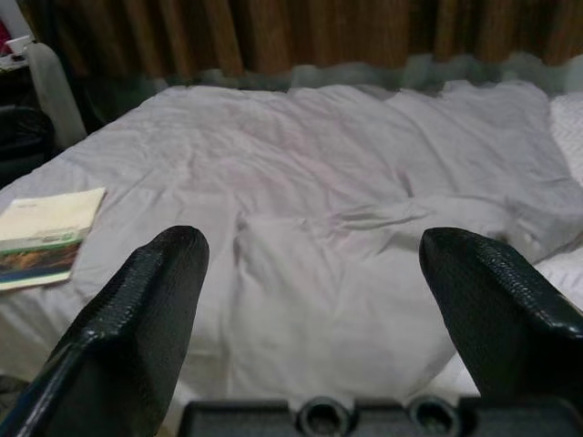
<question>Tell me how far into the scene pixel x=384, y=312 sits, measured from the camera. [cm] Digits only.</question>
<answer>42.5</answer>
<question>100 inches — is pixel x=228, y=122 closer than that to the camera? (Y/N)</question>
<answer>Y</answer>
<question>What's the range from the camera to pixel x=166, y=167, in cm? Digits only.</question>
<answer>86.6</answer>
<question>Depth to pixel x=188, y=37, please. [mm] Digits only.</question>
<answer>1220</answer>
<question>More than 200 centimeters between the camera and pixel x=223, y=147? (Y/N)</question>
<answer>N</answer>
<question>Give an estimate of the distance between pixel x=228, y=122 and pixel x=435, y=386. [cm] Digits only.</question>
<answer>87.2</answer>
